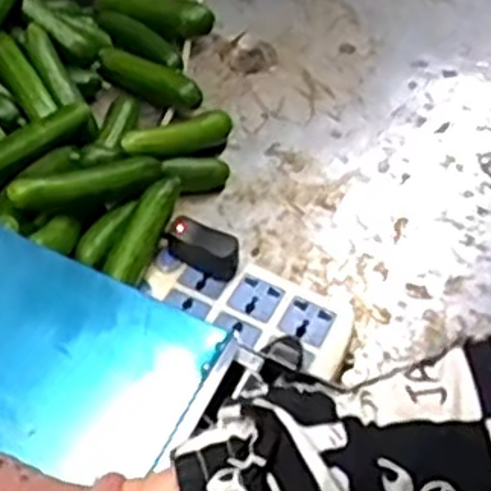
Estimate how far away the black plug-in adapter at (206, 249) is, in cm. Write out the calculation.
Edges: (164, 233), (239, 263)
Physical span: about 6.1 cm
Span in pixels = sqrt((239 - 164)^2 + (263 - 233)^2) = 81 px
Focal length: about 870 px
Depth = focal length * physical span / span in pixels = 870 * 6.1 / 81 = 65.5 cm
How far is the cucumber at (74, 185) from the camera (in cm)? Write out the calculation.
Edges: (9, 202), (162, 169)
Physical span: about 12.1 cm
Span in pixels = sqrt((162 - 9)^2 + (202 - 169)^2) = 157 px
Depth = focal length * physical span / span in pixels = 870 * 12.1 / 157 = 67.1 cm
